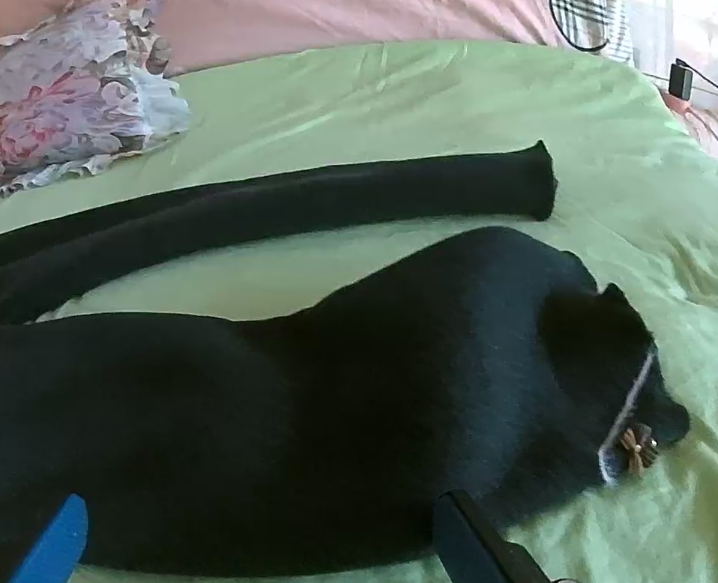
(1) Tell me the distance from the viewpoint to point (207, 342). Answer in cm.
Solution: roughly 17.5 centimeters
(2) What's the spatial distance between point (239, 472) and point (207, 342), in cm?
Solution: roughly 6.0 centimeters
(3) In this photo, does point (544, 230) lie less than 56 centimeters from the point the shot was taken from?
Solution: yep
(4) Any idea how far point (544, 230) is from point (4, 518), in cm?
Solution: roughly 31.1 centimeters
(5) How far does the camera sit from point (16, 130), in cm?
Solution: roughly 42.8 centimeters
(6) Point (250, 151) — depth, in cm?
Solution: roughly 40.1 centimeters
(7) At what distance from the camera does point (291, 302) appear, in cm?
Solution: roughly 22.5 centimeters
